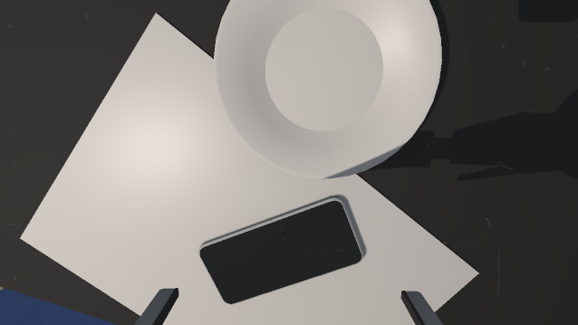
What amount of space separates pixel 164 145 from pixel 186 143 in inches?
0.79

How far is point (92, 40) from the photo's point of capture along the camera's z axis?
23.3 cm

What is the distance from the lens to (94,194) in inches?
10.38

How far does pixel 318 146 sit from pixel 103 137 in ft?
0.630

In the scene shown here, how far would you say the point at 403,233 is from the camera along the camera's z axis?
10.29 inches

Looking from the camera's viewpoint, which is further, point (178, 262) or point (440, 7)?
point (178, 262)

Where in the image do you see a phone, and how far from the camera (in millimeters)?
(282, 251), 261 millimeters

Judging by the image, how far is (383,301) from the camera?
280 millimetres

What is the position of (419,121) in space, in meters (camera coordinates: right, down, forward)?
(0.100, -0.031, 0.215)

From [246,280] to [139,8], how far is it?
0.256 metres

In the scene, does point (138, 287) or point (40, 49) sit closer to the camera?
point (40, 49)

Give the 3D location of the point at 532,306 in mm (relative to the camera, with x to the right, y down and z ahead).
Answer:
(243, 144, 277)

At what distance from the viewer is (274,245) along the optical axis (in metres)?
0.260

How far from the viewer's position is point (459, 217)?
25.8 cm

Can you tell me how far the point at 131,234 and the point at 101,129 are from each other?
0.104 metres

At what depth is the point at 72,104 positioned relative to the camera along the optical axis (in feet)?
0.809

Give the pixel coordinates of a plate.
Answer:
[327, 80]

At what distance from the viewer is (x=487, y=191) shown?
25.1cm

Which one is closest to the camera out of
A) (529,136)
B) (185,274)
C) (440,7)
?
(440,7)
